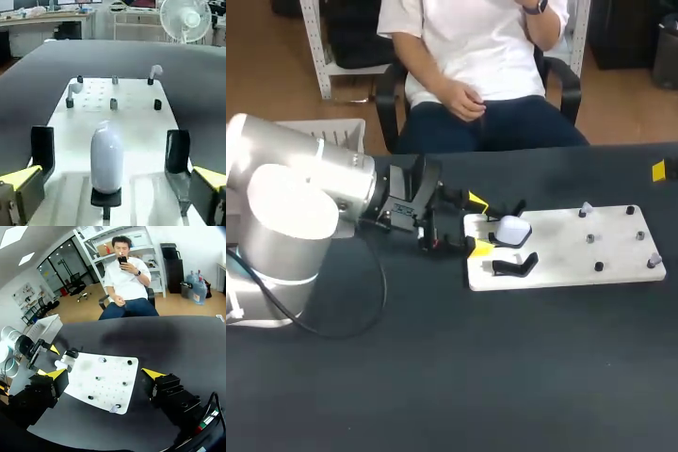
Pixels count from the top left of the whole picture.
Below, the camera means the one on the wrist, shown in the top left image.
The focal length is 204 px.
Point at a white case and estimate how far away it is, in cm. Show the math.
Position in the image: (107, 154)
Endpoints: (90, 157), (123, 157)
Span in the image = 123 - 90 = 33 px
Actual span ~ 2.1 cm
Distance from the camera = focal length * actual span / span in the image = 204 * 2.1 / 33 = 13.0 cm
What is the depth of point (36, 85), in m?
0.353
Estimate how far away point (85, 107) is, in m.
0.274
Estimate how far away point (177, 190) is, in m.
0.140
